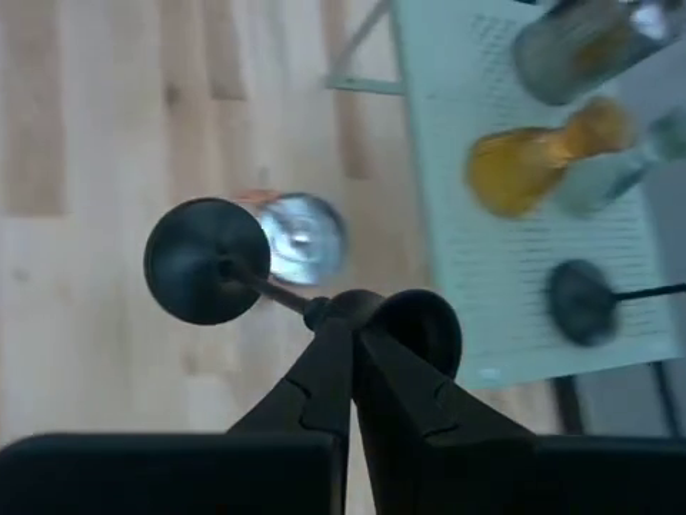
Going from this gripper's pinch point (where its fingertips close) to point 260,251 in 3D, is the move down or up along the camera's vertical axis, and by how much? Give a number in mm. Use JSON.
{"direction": "up", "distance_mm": 22}

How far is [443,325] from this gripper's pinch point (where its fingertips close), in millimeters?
27

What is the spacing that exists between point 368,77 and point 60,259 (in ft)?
1.207

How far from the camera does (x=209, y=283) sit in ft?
0.615

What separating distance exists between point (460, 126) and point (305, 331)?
0.222 metres

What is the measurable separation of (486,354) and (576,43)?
24.0cm

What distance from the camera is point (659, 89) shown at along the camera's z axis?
218.3cm

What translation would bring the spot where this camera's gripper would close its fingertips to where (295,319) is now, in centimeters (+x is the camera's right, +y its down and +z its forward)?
(-4.8, 3.9, 32.5)

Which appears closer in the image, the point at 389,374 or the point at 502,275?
the point at 389,374

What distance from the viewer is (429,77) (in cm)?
36.2

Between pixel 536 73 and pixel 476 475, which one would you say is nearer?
pixel 476 475

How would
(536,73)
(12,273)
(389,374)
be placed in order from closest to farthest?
1. (389,374)
2. (12,273)
3. (536,73)

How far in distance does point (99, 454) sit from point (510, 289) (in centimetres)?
34.7

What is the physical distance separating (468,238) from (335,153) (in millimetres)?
201

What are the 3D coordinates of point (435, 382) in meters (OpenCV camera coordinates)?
(0.014, 0.019, 0.073)

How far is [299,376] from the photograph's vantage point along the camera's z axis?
0.073 m

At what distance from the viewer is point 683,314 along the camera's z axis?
6.163 ft

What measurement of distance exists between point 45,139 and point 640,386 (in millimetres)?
1892

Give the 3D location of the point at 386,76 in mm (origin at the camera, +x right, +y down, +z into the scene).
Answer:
(49, -207, 542)

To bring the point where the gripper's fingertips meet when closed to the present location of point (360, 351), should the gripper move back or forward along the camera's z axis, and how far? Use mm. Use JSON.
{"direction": "back", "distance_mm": 22}

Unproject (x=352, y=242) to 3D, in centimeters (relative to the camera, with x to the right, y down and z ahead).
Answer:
(0.9, -1.5, 47.7)

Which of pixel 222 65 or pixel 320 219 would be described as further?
pixel 222 65

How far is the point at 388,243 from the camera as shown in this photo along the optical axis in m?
0.494

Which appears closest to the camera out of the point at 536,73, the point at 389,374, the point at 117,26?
the point at 389,374

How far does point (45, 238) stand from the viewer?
0.363m

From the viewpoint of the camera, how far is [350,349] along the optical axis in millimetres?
85

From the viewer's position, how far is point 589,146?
29.6 cm
